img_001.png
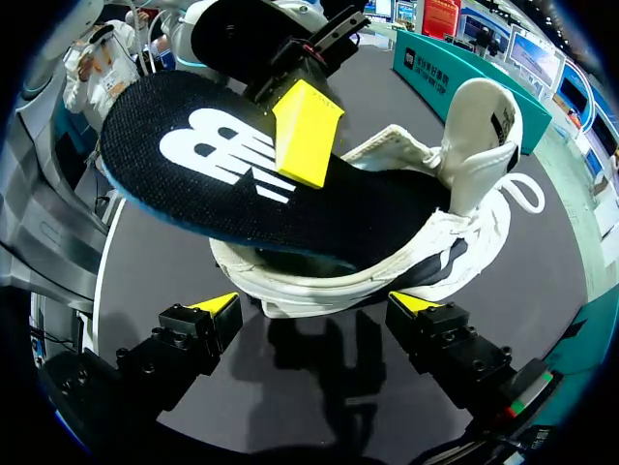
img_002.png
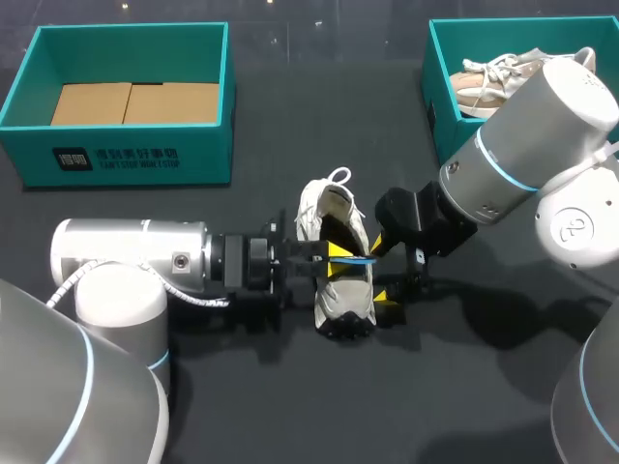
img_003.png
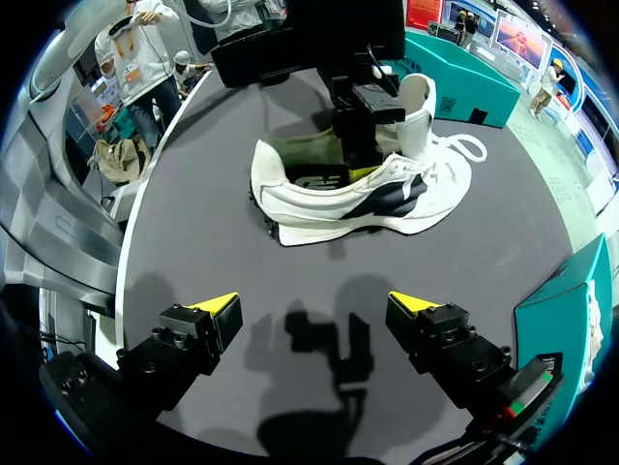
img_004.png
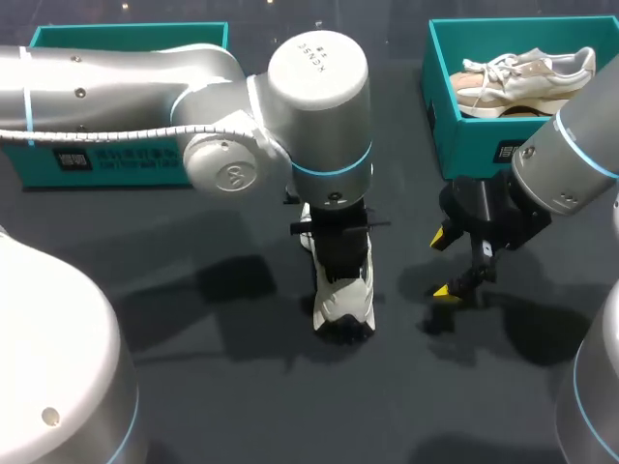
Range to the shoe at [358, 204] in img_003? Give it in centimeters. 18.8
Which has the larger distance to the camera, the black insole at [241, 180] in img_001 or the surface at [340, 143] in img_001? surface at [340, 143] in img_001
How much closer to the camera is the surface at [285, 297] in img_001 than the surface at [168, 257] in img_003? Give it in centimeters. 14.2
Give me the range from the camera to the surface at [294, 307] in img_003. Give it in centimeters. 21.2
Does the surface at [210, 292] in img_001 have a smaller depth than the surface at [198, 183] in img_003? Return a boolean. true
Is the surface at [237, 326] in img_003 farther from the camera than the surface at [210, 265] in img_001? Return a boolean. false
